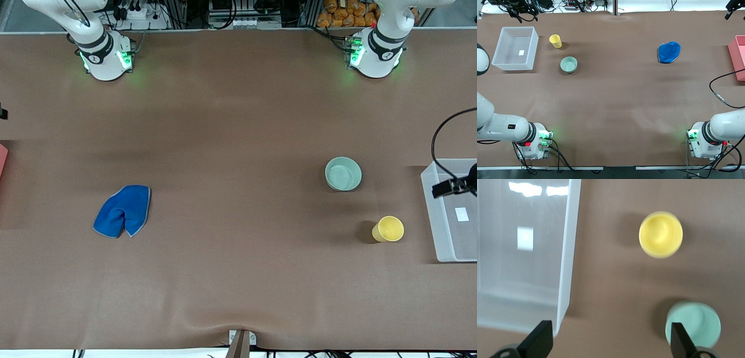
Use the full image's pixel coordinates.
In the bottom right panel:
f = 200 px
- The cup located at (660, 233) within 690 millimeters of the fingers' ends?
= yes
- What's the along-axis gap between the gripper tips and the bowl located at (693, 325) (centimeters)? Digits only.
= 30.8
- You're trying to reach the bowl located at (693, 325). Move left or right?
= right
